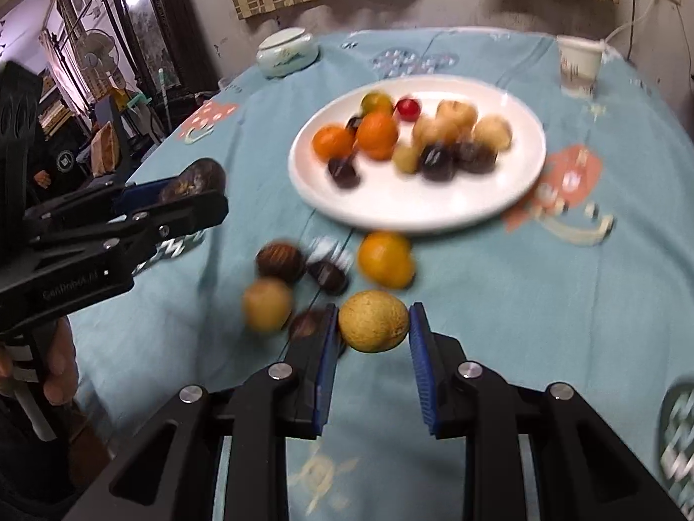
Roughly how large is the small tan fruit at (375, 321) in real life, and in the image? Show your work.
True size ≈ 2.6 cm
Endpoints: (338, 321), (408, 321)
Size in the image = 408 - 338 = 70 px
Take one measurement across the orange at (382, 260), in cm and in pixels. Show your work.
True size ≈ 3.9 cm
Endpoints: (357, 260), (414, 260)
Size in the image = 414 - 357 = 57 px
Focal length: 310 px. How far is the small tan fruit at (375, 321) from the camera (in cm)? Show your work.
Depth = focal length * true size / size in the image = 310 * 2.6 / 70 = 11.5 cm
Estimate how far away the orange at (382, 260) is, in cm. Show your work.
Depth = focal length * true size / size in the image = 310 * 3.9 / 57 = 21.2 cm
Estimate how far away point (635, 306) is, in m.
0.158
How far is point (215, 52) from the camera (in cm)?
133.5
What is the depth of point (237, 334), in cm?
21.6
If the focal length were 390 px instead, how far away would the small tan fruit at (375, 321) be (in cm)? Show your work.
Depth = focal length * true size / size in the image = 390 * 2.6 / 70 = 14.5 cm
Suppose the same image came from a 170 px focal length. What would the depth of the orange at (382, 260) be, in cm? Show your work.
Depth = focal length * true size / size in the image = 170 * 3.9 / 57 = 11.6 cm
